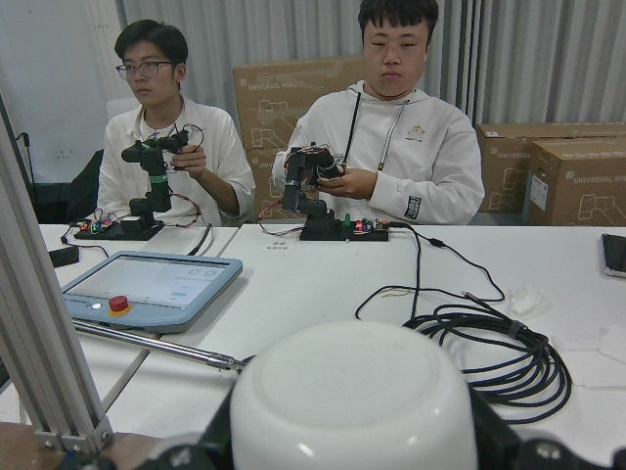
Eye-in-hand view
Not the pixel distance, the real one: how far is the spot at column 336, row 65 from the spot at column 398, row 220? Tell me briefly.

Around 1.65 m, point to point.

Quick one: depth of the spot at column 82, row 393? Answer in a sentence.

I'd say 0.42 m.

Depth reading at the spot at column 280, row 84? Answer in a sentence.

That's 2.64 m.

How much distance separates the camera from the spot at column 398, row 220? Tell me briefly.

Looks like 1.22 m.

Depth reading at the spot at column 448, row 327? Tell me briefly.

About 0.67 m from the camera.

How far is the spot at column 448, row 327 from the spot at column 602, row 243? Tell me briefly.

Just about 0.46 m.

Which one's further back, the spot at column 336, row 65 or the spot at column 602, row 243? Answer in a sentence.

The spot at column 336, row 65 lies farther out.

